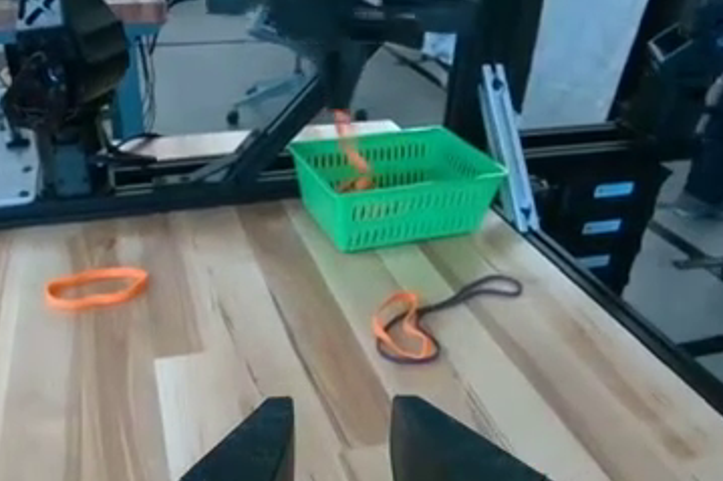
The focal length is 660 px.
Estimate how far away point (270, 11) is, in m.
0.423
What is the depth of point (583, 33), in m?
2.398
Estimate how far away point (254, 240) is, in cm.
53.7
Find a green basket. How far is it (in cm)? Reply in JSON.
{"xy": [431, 155], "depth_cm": 60.2}
